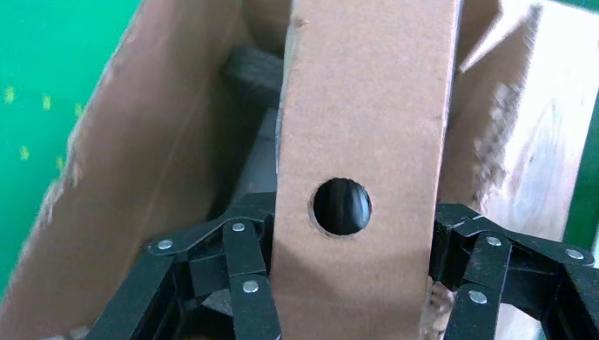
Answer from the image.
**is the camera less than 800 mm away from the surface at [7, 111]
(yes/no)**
Yes.

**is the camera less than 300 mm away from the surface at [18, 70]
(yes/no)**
No.

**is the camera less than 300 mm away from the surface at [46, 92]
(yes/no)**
No.

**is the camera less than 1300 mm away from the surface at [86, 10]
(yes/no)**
Yes.

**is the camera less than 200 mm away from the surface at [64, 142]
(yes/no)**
No.

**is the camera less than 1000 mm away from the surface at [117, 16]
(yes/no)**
Yes.

